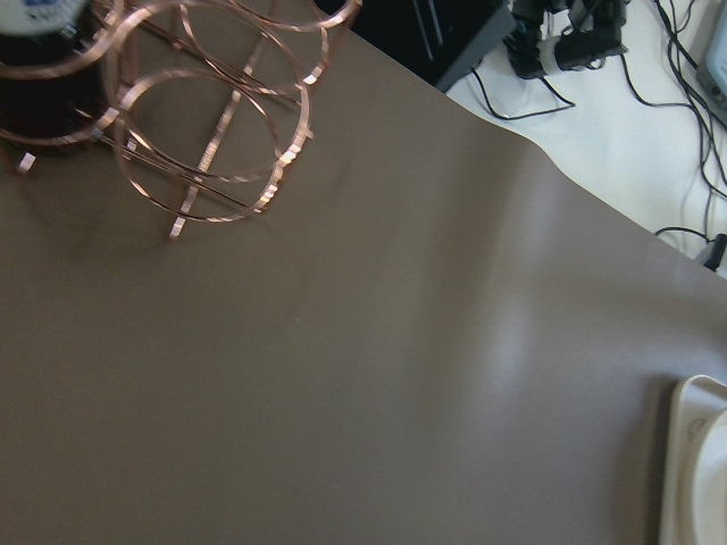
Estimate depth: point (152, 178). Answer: About 31.1 centimetres
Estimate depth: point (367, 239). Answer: About 36.3 centimetres
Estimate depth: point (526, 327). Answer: About 41.0 centimetres
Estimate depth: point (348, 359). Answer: About 34.1 centimetres
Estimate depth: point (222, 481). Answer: About 29.7 centimetres
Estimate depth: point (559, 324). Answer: About 42.5 centimetres
